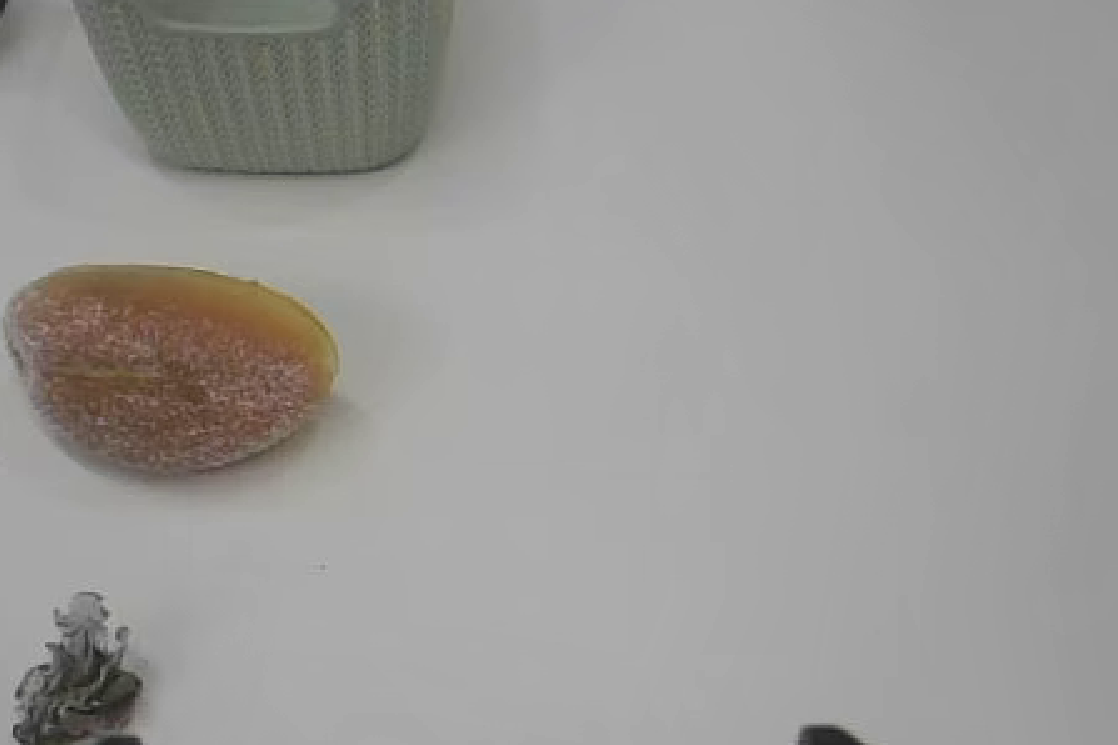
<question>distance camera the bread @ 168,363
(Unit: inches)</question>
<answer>Around 15in</answer>
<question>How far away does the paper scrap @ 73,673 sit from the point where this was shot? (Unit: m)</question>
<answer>Around 0.36m</answer>
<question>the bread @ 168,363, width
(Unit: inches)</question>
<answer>Around 3in</answer>
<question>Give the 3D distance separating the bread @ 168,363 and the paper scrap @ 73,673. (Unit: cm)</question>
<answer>Around 10cm</answer>
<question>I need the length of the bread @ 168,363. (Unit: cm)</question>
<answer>Around 11cm</answer>
